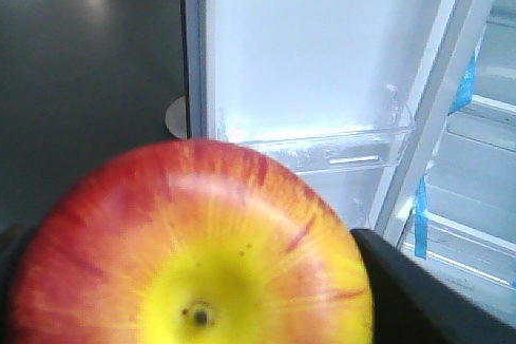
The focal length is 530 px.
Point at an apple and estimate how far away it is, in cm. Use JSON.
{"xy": [191, 276], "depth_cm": 9.2}
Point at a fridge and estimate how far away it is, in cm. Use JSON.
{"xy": [358, 30], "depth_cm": 71.9}
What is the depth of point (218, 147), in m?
0.104
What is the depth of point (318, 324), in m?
0.090
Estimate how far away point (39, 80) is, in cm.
214.7
